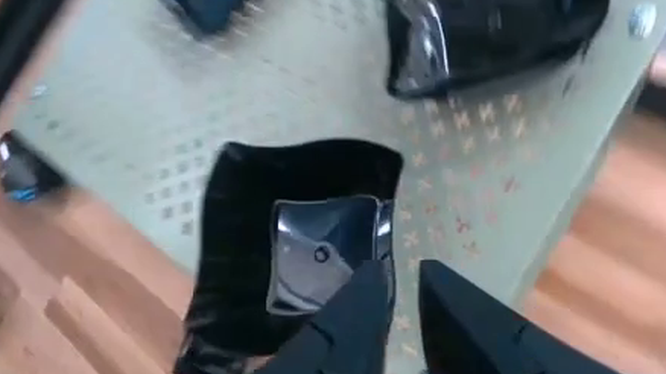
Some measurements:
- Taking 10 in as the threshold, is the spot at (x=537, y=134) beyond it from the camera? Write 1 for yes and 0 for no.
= 0
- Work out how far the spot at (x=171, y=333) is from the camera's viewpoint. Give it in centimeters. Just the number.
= 43
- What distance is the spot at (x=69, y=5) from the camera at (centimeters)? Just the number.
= 57
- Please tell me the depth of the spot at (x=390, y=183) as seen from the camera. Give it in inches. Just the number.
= 9
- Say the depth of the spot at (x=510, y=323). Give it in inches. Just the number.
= 3
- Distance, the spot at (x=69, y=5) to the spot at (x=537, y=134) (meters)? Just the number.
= 0.56
